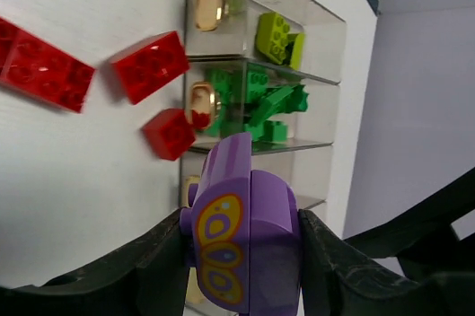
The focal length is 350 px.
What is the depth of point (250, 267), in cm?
12.4
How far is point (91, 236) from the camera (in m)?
0.265
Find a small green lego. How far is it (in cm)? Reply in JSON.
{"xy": [271, 39], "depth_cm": 38.5}
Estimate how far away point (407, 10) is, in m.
0.761
